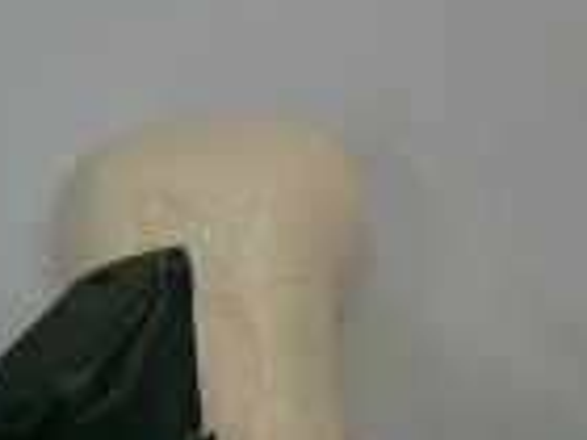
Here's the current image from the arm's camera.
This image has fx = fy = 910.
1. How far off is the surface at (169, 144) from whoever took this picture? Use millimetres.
151 mm
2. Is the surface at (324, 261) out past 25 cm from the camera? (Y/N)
N
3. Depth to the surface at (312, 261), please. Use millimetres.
143 mm
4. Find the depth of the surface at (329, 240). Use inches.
5.8 in
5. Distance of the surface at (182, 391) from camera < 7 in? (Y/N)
Y
